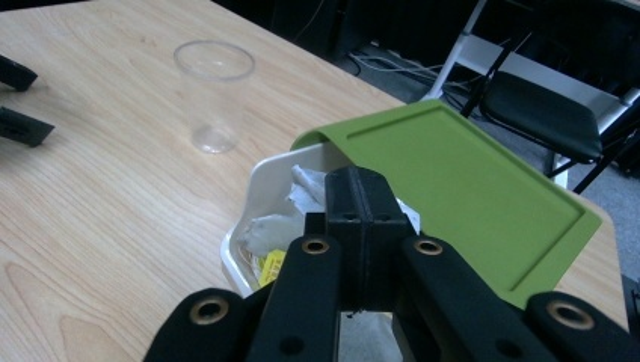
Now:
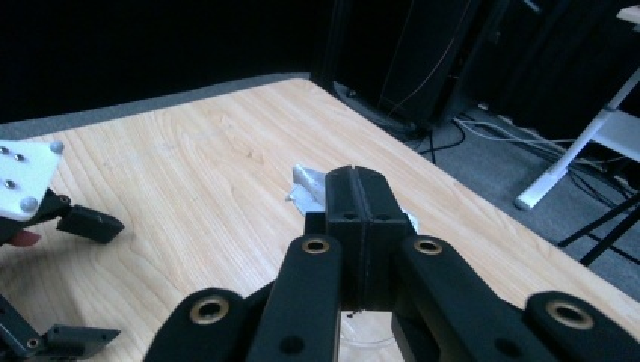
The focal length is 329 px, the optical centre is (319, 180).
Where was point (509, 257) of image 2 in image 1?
[349, 95]
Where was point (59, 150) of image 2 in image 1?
out of view
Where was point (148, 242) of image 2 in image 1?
[63, 91]
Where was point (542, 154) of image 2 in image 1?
[424, 81]
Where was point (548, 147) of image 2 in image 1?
[428, 74]
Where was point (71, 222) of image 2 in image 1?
moved
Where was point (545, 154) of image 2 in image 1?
[426, 80]
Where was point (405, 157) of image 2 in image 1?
[277, 43]
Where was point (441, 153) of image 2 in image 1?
hidden
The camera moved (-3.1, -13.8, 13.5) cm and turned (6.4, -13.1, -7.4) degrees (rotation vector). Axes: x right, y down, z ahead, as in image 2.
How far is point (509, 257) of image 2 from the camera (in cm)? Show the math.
Same point in image 1: (349, 95)
Lens distortion: small
Without the rotation = (349, 95) rotated by (-6.4, 13.1, 7.4) degrees = (435, 140)
Shift in y = 140 - 257 = -117 px
Pixels from centre = 140 - 180 = -40 px
Depth = (focal length * move down - pixels from centre * move ahead) / shift = (329 * (-13.8) - (-40) * 13.5) / (-117) = (-4540.2 - (-540)) / (-117) = -4000.2 / (-117) = 34.2 cm
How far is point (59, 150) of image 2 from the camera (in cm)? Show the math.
Same point in image 1: out of view, so can't triangulate
Depth by eye: about 19.4 cm
